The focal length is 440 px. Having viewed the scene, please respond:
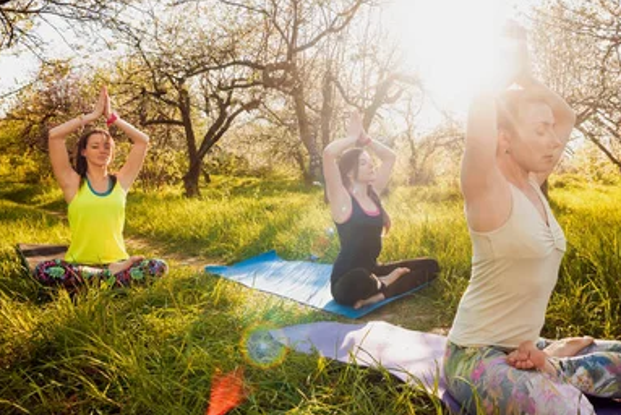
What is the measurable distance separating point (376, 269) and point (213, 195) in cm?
957

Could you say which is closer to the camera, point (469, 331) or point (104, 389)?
point (469, 331)

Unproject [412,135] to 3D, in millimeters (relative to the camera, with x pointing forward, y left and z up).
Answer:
(18560, -4436, 3127)

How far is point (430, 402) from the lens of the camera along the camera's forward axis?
2.50m

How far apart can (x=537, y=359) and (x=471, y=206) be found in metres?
0.78

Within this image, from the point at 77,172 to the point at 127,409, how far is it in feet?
9.89

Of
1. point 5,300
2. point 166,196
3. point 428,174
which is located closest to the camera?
point 5,300

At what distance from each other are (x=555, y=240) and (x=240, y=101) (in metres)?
12.6

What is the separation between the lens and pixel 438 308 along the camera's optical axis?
416 cm

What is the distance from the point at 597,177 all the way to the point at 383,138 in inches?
340

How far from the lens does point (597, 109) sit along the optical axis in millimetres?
7994

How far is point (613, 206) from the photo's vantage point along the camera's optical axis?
9630 millimetres

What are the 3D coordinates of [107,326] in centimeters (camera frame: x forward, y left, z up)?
(346, 141, -83)

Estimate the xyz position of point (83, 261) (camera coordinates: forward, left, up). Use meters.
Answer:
(4.79, 2.20, -0.51)

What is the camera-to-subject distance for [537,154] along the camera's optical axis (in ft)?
6.64

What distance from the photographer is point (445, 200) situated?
12.6m

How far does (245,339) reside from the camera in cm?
349

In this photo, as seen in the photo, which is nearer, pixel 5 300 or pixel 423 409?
pixel 423 409

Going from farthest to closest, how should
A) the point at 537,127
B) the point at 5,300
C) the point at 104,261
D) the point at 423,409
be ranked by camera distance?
the point at 104,261 > the point at 5,300 > the point at 423,409 > the point at 537,127

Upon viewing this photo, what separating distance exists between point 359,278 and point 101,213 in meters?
2.64

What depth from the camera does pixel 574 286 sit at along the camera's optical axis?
349 centimetres

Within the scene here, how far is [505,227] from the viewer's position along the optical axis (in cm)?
196

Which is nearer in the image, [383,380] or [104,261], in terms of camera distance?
[383,380]
